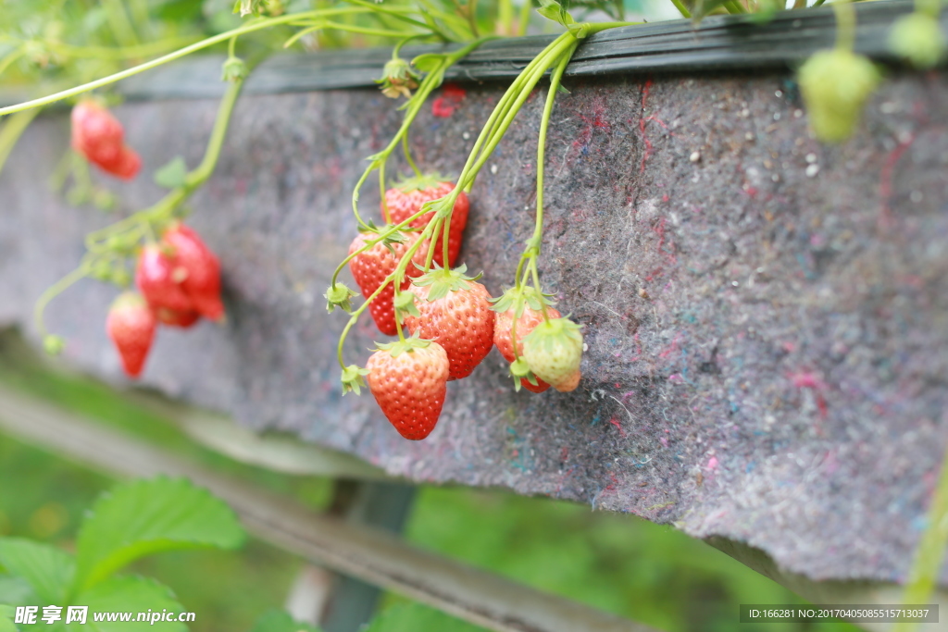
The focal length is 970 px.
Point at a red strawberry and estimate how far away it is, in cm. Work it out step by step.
Pixel: (455, 317)
Endpoints: (432, 270), (475, 365)
Size in the image = sqrt((475 - 432)^2 + (365 - 270)^2) = 104 px
True size ≈ 3.6 cm
Distance = focal length * true size / size in the image = 970 * 3.6 / 104 = 33.6 cm
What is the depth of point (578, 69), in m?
0.362
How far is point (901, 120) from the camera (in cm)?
29.3
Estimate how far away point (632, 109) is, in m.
0.355
